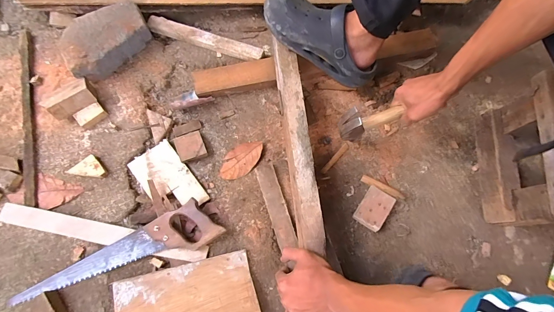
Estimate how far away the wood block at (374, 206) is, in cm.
62.7
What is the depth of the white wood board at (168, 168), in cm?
66.4
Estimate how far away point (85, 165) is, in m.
0.65
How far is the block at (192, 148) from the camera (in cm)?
68.4
